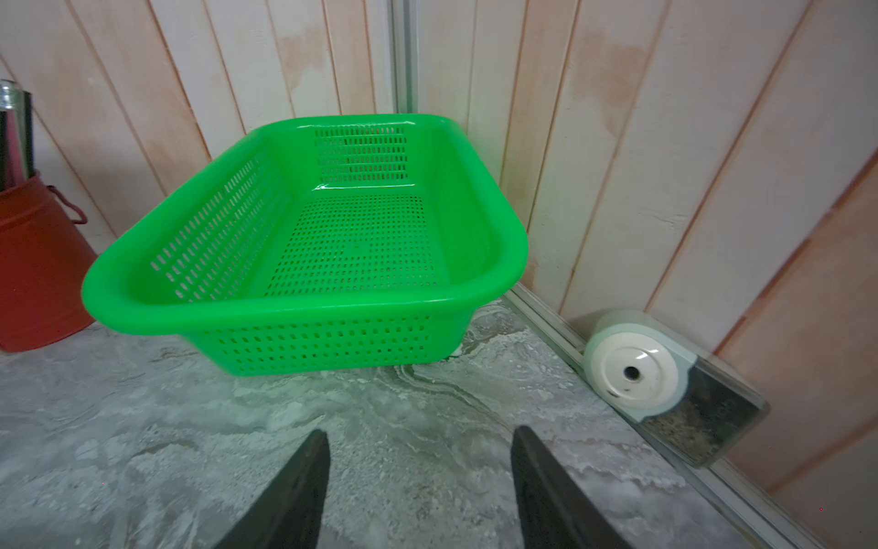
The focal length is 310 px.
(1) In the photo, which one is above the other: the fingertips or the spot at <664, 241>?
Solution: The spot at <664, 241>
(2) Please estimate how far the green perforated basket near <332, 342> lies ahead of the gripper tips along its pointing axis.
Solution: Approximately 9.7 centimetres
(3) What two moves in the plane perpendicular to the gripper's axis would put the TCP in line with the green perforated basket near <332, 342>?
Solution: 5.9 centimetres left, 4.0 centimetres down
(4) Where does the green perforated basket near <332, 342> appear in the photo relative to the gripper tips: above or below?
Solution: Above
